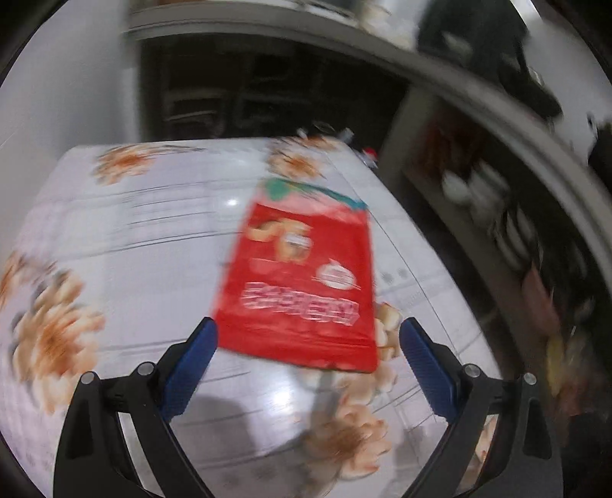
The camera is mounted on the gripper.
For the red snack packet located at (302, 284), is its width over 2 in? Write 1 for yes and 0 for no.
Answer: 1
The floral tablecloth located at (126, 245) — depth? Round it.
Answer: Approx. 8 in
